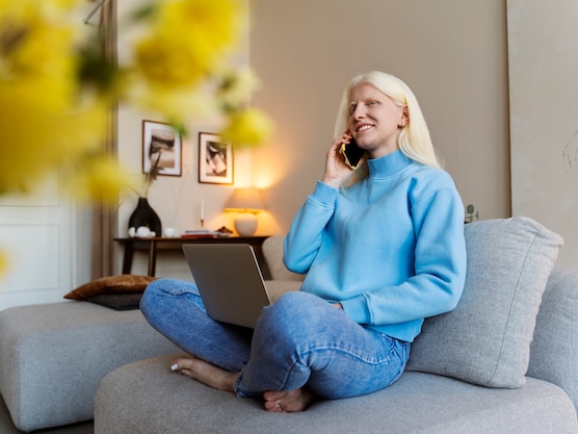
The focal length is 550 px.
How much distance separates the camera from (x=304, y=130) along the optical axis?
4.49m

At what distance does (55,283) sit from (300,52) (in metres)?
2.90

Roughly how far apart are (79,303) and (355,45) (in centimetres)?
254

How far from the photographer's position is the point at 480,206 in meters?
3.08

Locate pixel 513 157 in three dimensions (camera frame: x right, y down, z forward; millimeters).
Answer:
(1170, -310, 2851)

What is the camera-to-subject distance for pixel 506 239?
1.41m

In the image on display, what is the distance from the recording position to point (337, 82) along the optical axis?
416 centimetres

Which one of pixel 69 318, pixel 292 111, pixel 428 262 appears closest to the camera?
pixel 428 262

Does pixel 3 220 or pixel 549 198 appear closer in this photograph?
pixel 549 198

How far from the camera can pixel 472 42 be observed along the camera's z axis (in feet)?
10.2

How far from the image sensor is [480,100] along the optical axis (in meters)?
3.08

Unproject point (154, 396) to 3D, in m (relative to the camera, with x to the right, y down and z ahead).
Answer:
(-0.33, 0.44, 1.37)

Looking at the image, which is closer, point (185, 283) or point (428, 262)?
point (428, 262)

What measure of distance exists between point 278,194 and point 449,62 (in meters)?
2.04

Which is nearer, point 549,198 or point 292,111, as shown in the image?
point 549,198

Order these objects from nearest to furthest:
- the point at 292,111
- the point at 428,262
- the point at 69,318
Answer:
the point at 428,262, the point at 69,318, the point at 292,111

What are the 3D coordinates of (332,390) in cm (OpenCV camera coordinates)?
(9, 37, 118)

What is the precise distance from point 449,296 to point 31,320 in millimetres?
1829

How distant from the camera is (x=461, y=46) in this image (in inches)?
125

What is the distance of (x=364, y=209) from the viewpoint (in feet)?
5.18

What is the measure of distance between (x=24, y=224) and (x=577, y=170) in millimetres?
4284

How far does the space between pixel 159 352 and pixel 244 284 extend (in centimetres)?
117

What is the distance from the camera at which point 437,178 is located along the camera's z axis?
4.88ft
